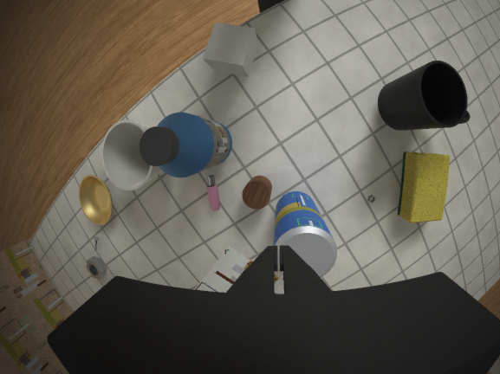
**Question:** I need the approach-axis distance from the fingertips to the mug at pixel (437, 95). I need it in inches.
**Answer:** Approximately 4.1 in

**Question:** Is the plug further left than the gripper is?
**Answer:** Yes

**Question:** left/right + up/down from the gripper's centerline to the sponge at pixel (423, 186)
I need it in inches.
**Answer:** Right 7.5 in, then up 0.6 in

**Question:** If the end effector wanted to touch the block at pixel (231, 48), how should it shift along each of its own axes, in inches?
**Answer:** Left 2.1 in, then up 7.0 in, then forward 4.3 in

